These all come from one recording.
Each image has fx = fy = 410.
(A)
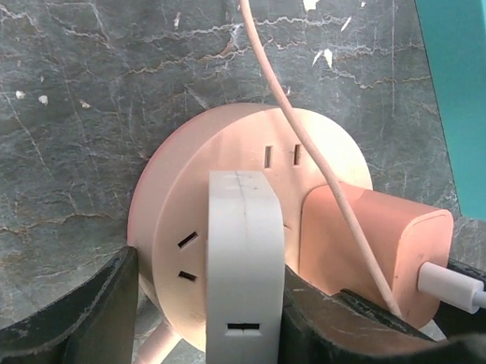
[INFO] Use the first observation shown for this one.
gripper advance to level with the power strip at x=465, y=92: 0.095 m
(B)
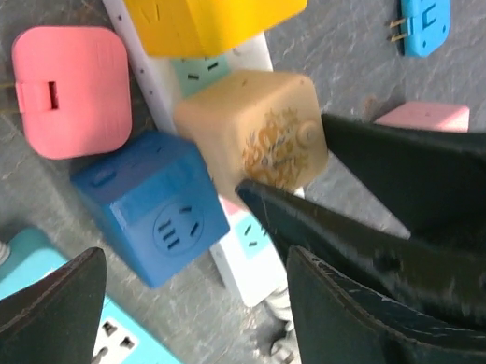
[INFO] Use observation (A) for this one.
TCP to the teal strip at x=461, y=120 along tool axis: 0.094 m
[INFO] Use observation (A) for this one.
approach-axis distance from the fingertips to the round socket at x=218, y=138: 0.019 m
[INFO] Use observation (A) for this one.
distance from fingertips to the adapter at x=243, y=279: 0.063 m
